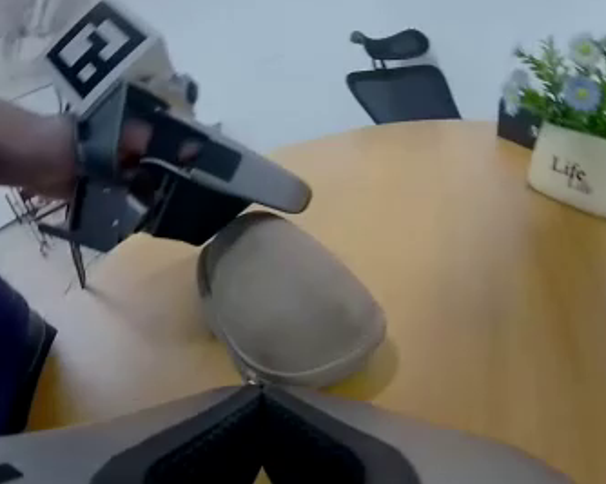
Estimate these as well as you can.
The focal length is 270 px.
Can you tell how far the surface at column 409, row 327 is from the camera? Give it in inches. Estimated at 6.4in.
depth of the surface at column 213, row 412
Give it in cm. The depth is 8.0cm.
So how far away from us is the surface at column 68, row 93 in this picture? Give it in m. I'd say 0.108m.
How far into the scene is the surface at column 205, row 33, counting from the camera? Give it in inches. Depth: 62.6in.
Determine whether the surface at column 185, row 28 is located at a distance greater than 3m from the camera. No
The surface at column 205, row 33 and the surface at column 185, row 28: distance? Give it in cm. 23.2cm or so.
